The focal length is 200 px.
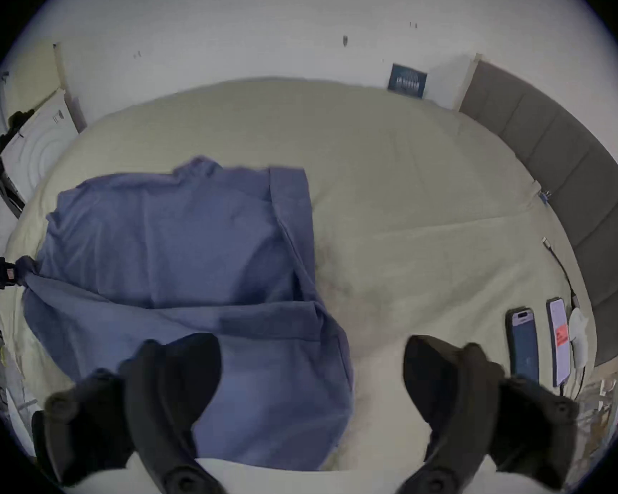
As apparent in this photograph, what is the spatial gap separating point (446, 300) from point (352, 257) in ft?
0.391

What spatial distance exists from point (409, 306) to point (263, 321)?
0.478 feet

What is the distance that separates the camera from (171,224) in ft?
0.648

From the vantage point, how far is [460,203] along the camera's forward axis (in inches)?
10.30

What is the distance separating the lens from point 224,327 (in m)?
0.184

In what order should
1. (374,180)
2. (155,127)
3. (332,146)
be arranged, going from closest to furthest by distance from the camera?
(374,180) < (332,146) < (155,127)

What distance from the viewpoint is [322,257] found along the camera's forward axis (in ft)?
0.681

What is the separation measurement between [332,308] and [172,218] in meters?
0.202

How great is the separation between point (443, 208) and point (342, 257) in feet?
0.594

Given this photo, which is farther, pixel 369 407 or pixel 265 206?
pixel 265 206

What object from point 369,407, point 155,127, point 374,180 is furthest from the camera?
point 155,127

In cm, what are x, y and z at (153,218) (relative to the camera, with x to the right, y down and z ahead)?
(-19.0, -3.3, 20.0)

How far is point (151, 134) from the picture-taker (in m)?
0.350

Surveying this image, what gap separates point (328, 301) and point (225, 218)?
0.134m

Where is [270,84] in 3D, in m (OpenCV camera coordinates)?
(-0.143, -0.583, 0.566)

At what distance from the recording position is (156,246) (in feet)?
0.610

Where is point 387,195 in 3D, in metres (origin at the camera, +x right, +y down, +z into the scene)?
(0.107, -0.070, 0.258)

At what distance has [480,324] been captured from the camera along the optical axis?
0.171m

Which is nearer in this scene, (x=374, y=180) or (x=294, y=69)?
(x=374, y=180)

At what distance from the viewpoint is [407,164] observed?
11.87 inches

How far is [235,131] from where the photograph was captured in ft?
1.100

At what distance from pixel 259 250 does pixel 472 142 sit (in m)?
0.621

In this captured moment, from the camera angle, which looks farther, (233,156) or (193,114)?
(193,114)
